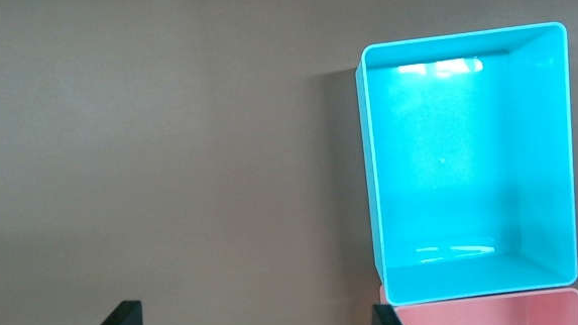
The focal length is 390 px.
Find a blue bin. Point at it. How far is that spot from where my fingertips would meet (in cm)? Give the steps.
Where the fingertips would meet: pixel (260, 312), depth ≈ 16.4 cm
Blue bin: pixel (466, 112), depth ≈ 56.2 cm
Forward = object depth - fingertip depth = 56.2 - 16.4 = 39.8 cm
Right of the fingertips ≈ 27.2 cm
Down from the fingertips ≈ -14.3 cm
Distance = √(forward² + right² + down²) = √(39.8² + 27.2² + (-14.3)²) = 50.3 cm
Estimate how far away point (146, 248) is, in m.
0.579
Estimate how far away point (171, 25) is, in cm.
55.0
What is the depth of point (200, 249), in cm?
57.9
